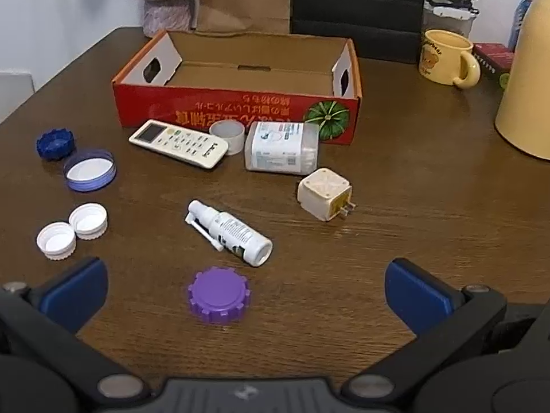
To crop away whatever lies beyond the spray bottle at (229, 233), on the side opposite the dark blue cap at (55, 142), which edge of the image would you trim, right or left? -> right
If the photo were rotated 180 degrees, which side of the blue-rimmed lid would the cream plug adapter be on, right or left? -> left
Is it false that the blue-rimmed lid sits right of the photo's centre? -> yes
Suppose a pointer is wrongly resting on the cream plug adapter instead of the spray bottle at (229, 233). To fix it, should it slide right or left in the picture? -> left
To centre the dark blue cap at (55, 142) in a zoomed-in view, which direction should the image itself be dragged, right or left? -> right
